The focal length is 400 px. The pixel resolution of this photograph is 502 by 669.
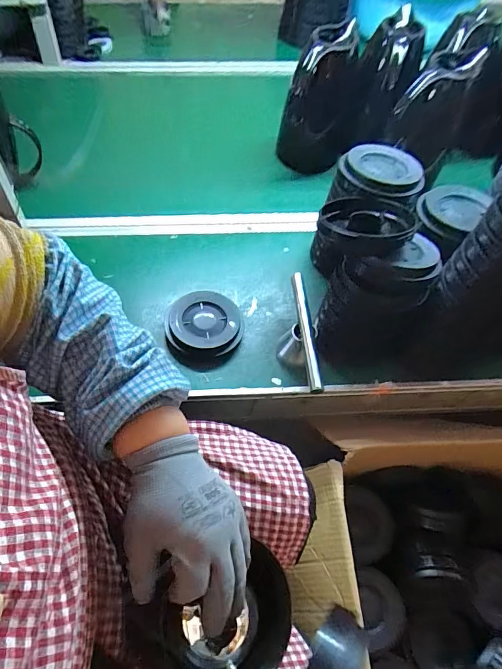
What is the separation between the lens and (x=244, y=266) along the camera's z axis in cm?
74.4

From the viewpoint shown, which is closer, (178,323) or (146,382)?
(146,382)

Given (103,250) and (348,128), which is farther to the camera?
(348,128)

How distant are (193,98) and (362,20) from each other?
1.473 feet

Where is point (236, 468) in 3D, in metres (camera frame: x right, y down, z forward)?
(-0.019, 0.150, 0.414)

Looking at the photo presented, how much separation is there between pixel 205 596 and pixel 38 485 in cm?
14.9

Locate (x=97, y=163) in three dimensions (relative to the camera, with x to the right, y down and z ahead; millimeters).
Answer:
(-467, -477, 1228)

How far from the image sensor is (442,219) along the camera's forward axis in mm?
662

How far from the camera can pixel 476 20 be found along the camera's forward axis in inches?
34.53

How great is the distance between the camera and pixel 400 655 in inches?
22.70

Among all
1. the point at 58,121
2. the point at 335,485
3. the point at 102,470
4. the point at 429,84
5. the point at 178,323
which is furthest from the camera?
the point at 58,121

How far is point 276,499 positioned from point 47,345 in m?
0.272

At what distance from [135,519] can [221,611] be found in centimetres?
9.6

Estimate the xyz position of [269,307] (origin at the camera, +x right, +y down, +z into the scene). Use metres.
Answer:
(0.021, -0.031, 0.696)

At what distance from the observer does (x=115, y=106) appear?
3.589 ft

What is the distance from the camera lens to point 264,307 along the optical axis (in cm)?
69.2

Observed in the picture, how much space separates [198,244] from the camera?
753 millimetres

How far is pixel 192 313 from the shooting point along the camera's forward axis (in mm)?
634

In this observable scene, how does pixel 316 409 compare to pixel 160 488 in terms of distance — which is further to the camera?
pixel 316 409

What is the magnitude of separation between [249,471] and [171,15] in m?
1.163

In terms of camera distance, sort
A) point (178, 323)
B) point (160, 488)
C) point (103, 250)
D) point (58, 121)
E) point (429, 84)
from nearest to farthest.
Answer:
point (160, 488) → point (178, 323) → point (103, 250) → point (429, 84) → point (58, 121)

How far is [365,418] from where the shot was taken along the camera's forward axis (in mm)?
792

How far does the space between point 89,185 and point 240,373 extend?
3.150 ft
